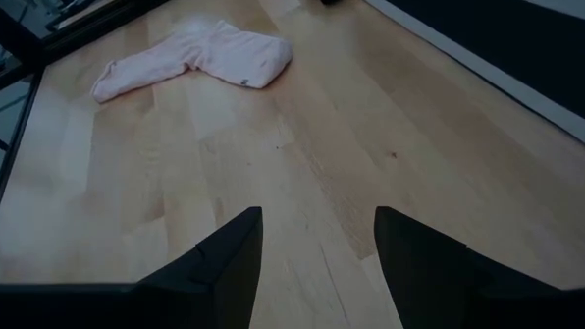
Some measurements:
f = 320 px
1. what is distance of the spot at pixel x=95, y=151 to the camera
Tell me briefly.
Around 14.3 inches.
2. Does the spot at pixel x=395, y=274 fall at a range of less than 7 inches from the camera? Write 1 for yes and 0 for no.
1
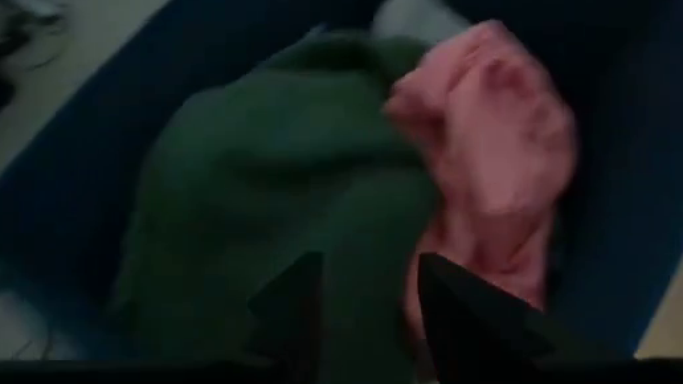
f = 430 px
3. what is distance of the spot at pixel x=608, y=36 to the camera
Tell me briefly.
Around 12.5 inches.
4. Does the spot at pixel x=160, y=235 fall at a range of less than 20 inches from the camera? Write 1 for yes and 0 for no.
1
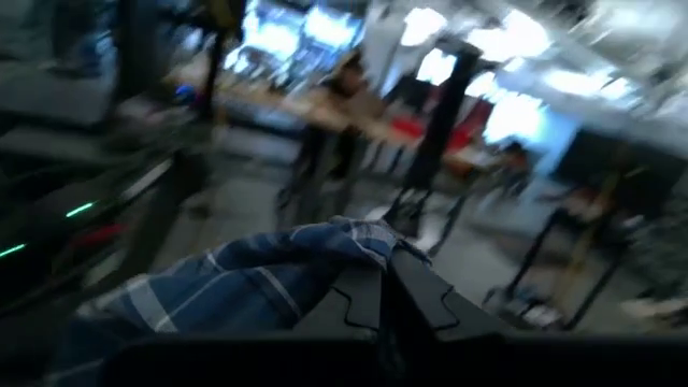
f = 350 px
5. what is distance of the spot at pixel x=305, y=199 to the camera
Tell me briefly.
Around 106.0 inches.
6. Does the spot at pixel x=44, y=338 fall at a range of less than 20 inches from the camera? Write 1 for yes and 0 for no.
1
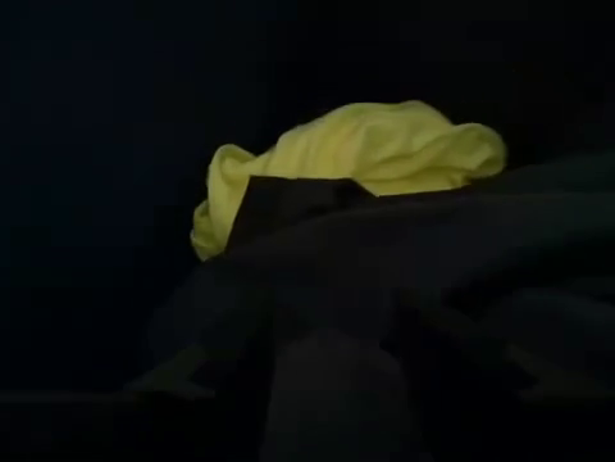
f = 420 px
7. what is distance of the spot at pixel x=142, y=104 to the camera
Tell me briefly.
Around 9.5 inches.
8. Does the spot at pixel x=386, y=55 fall at a range of less than 5 inches from the camera? Write 1 for yes and 0 for no.
0
